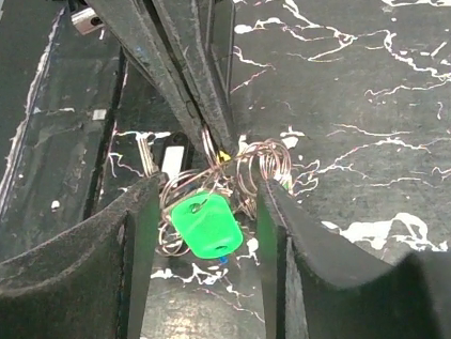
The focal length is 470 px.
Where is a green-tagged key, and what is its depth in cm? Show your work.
Location: (204, 224)
Edges: (183, 238), (232, 214)
Size in pixels = sqrt((232 - 183)^2 + (238 - 214)^2) = 55 px
True size ≈ 2.0 cm
Distance = focal length * true size / size in pixels = 470 * 2.0 / 55 = 17.1 cm
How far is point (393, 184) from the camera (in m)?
0.298
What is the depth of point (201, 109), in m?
0.166
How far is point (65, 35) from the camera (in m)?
0.396
